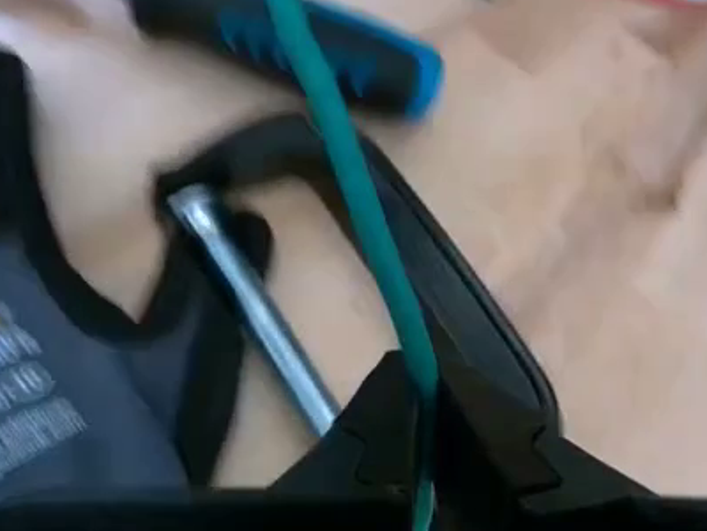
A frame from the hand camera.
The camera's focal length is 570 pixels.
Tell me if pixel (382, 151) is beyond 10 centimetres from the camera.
Yes
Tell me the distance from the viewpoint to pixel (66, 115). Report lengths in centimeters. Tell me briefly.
Estimated at 20.1 centimetres.
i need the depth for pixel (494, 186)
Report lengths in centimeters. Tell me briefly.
About 23.3 centimetres.
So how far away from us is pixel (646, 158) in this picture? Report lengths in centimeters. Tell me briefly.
Somewhere near 26.7 centimetres.
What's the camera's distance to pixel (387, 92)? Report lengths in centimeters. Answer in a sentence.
The depth is 21.1 centimetres.
